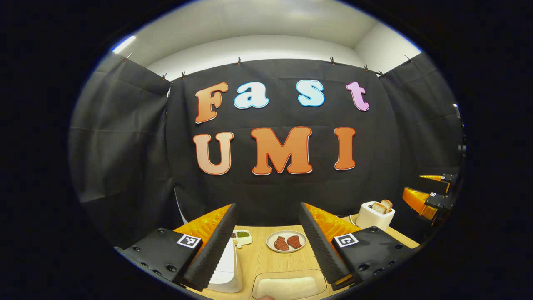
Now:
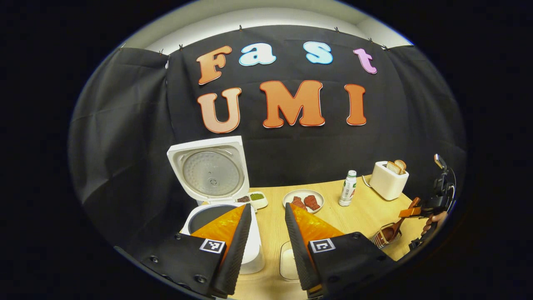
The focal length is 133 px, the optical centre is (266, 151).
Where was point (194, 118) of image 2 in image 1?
[190, 155]
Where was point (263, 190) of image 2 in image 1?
[250, 229]
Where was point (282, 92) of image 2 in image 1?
[272, 140]
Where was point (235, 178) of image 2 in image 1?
hidden
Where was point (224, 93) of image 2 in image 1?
[217, 136]
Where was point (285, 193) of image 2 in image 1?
[270, 233]
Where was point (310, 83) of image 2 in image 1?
[300, 130]
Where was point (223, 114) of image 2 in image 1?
[216, 157]
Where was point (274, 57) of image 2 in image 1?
[267, 100]
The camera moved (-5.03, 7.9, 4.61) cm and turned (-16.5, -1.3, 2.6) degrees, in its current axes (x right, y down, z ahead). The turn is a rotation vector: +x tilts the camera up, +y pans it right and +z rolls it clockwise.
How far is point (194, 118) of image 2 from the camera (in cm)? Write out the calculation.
Match in image 1: (190, 155)
Lens distortion: too large to triangulate
Estimated depth: about 86.2 cm
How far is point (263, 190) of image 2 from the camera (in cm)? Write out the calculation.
Match in image 1: (250, 229)
Lens distortion: too large to triangulate
Estimated depth: about 79.9 cm
